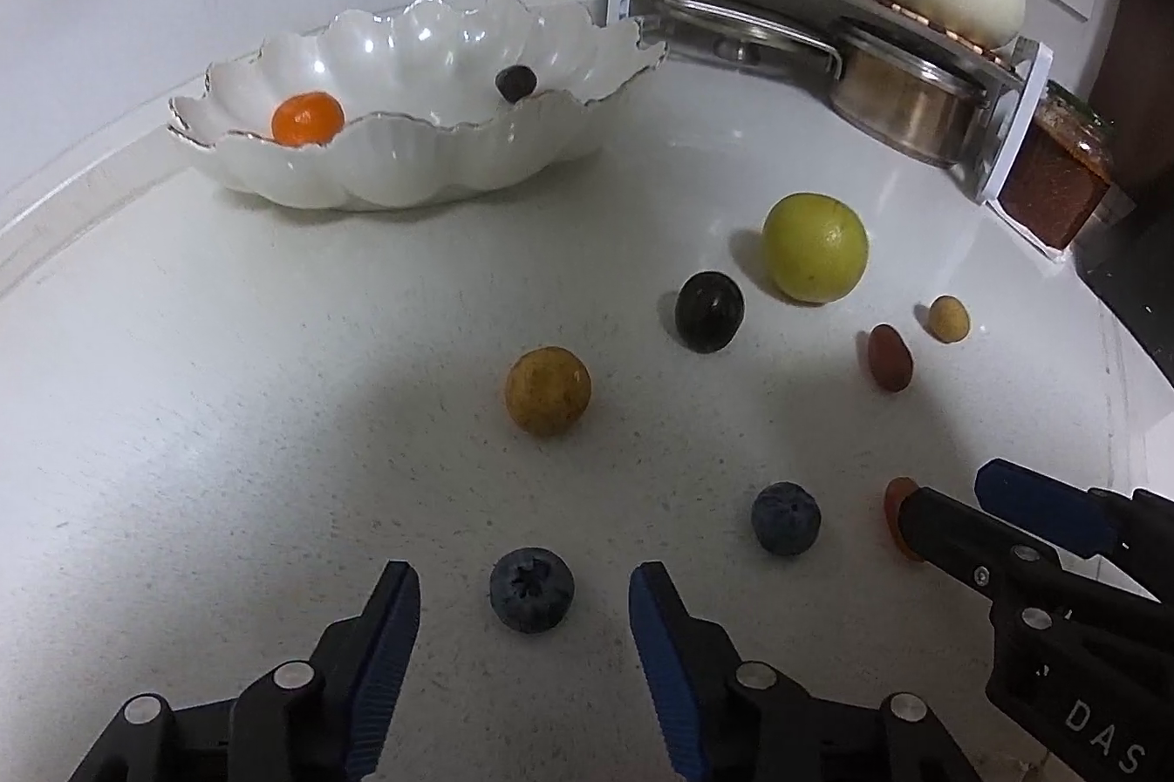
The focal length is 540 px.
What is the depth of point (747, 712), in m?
0.068
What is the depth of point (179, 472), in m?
0.165
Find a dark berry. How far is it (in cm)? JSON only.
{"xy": [515, 82], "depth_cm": 29.6}
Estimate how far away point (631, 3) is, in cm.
40.2
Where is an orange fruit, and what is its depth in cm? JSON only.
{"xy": [305, 119], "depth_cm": 25.4}
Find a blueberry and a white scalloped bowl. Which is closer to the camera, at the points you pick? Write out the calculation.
Blueberry: at (532, 589), depth ~ 13.2 cm
White scalloped bowl: at (391, 169), depth ~ 18.9 cm
Compare the depths: 13.2 < 18.9
Closer: blueberry
